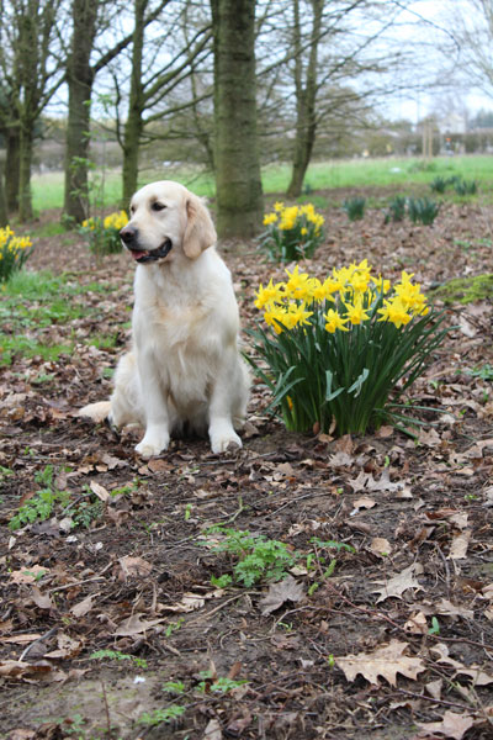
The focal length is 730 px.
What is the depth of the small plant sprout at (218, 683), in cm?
192.7
